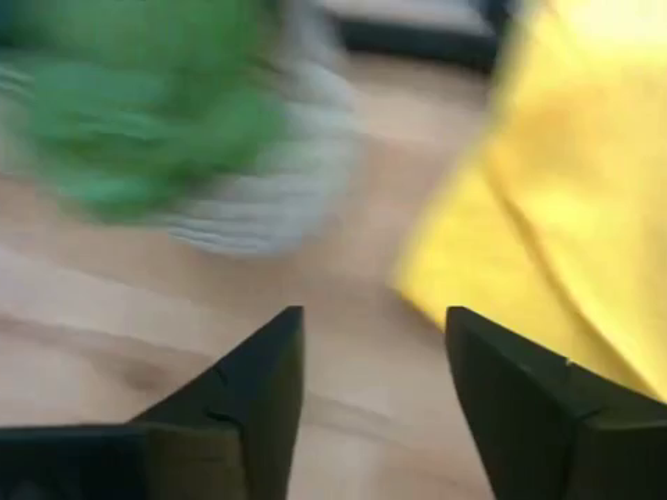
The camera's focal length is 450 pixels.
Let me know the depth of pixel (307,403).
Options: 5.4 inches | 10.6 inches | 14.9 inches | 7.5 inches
10.6 inches
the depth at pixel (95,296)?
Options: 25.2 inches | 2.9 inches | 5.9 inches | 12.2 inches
12.2 inches
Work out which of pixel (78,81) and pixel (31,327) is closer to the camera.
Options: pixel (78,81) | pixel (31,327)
pixel (78,81)
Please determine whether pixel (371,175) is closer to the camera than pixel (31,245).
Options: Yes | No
Yes
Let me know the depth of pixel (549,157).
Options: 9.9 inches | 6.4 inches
9.9 inches
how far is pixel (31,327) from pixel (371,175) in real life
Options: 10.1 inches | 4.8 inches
10.1 inches
